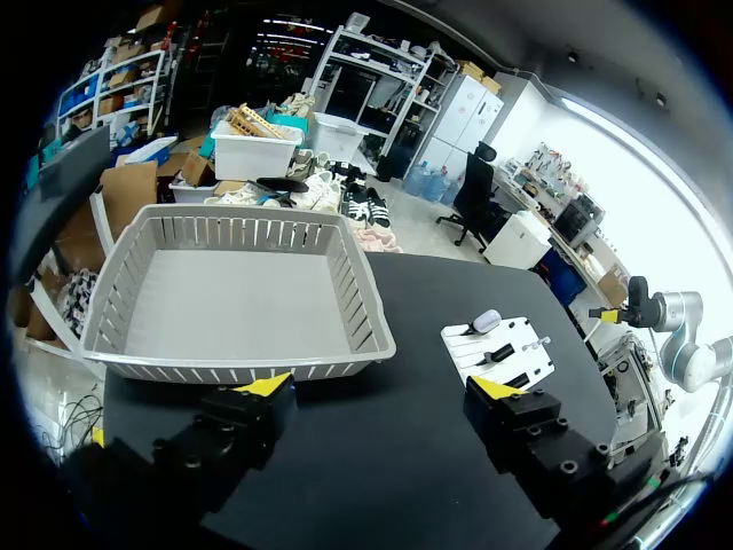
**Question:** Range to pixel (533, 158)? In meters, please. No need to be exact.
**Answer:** The camera is 2.86 m from pixel (533, 158).

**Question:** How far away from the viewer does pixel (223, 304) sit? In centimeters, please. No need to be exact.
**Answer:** Depth: 27 cm.

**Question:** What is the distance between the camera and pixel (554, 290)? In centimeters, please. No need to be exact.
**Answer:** Somewhere near 243 cm.

